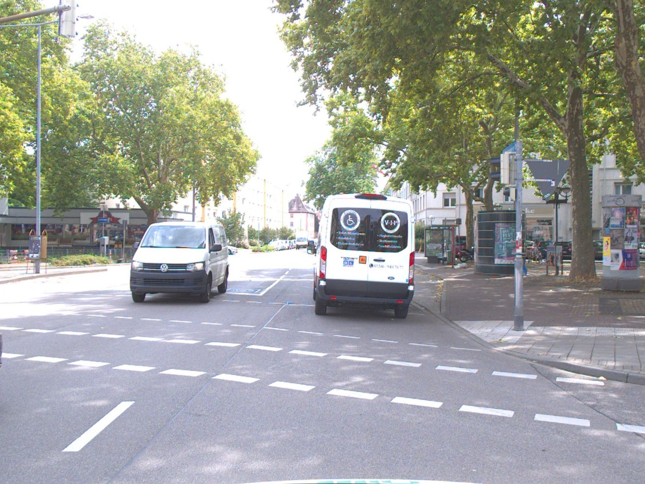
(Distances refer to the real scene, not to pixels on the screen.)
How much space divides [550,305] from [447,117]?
17510mm

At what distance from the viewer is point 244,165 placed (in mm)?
57166

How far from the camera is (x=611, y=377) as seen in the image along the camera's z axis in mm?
7950

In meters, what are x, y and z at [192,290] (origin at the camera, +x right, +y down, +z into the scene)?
(-3.15, 1.13, 15.83)

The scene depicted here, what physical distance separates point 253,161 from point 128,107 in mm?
10634

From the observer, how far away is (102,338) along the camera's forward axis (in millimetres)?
10109

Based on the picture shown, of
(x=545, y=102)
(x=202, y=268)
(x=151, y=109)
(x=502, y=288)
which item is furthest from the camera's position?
(x=151, y=109)

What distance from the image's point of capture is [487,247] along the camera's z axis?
28.9 m

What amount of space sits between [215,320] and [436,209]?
214 ft

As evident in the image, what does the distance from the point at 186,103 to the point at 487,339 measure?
4324 cm

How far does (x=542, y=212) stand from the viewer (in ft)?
205

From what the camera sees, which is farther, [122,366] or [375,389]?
[122,366]

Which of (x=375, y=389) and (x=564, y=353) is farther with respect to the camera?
(x=564, y=353)

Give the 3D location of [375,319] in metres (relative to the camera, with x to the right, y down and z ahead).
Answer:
(1.12, 1.55, 13.65)

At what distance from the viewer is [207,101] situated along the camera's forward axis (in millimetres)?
53361

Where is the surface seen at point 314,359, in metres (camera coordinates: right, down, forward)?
(-0.11, 1.47, 8.59)

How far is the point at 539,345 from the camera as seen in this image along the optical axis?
10.2 meters

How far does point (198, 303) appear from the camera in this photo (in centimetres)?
1602

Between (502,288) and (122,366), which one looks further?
(502,288)

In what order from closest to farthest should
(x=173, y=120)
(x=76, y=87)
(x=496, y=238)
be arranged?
1. (x=496, y=238)
2. (x=76, y=87)
3. (x=173, y=120)

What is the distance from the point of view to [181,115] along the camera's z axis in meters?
50.8

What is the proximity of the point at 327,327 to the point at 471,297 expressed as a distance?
711 cm

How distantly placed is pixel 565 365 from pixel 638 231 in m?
12.3
